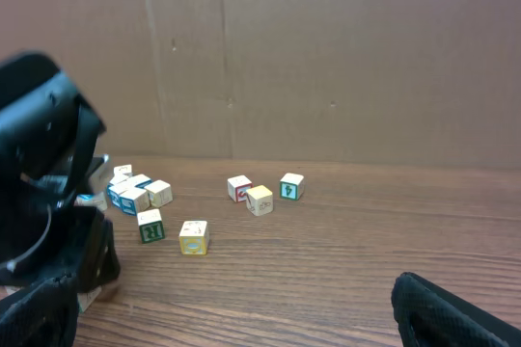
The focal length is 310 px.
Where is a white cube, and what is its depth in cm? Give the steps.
Location: (238, 183)
Opposite edges: (240, 175), (240, 200)
Apparent size = 200 - 175 = 25 px
Actual size ≈ 4.0 cm
Depth = focal length × actual size / apparent size = 310 × 4.0 / 25 = 49.6 cm
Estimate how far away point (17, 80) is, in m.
0.181
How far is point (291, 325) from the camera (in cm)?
28.8
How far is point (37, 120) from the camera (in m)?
0.182
